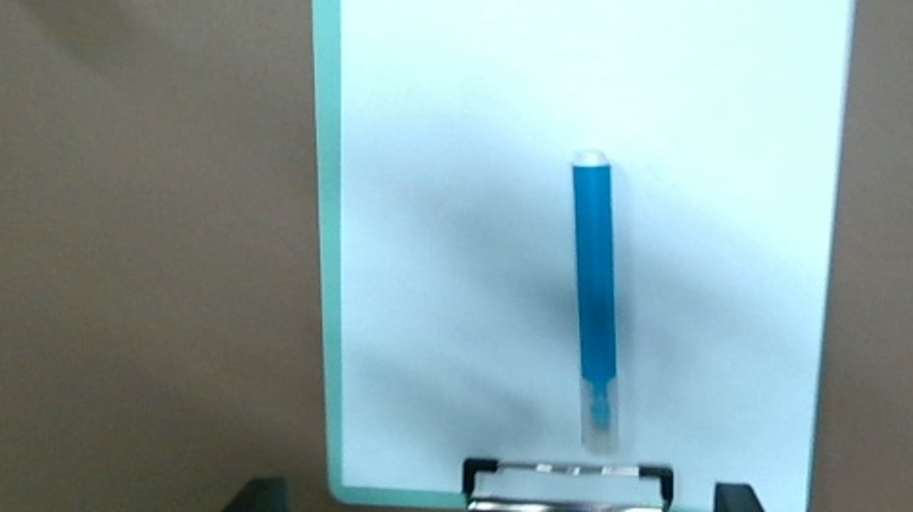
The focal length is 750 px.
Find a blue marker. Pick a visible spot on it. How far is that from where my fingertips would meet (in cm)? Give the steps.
Where the fingertips would meet: at (508, 503), depth ≈ 16.4 cm
Blue marker: at (593, 173), depth ≈ 30.7 cm
Forward = object depth - fingertip depth = 30.7 - 16.4 = 14.3 cm
Right of the fingertips ≈ 2.6 cm
Down from the fingertips ≈ -8.4 cm
Straight-line distance = √(forward² + right² + down²) = √(14.3² + 2.6² + (-8.4)²) = 16.8 cm
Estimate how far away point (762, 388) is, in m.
0.326
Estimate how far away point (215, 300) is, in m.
0.337
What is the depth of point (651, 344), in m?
0.326
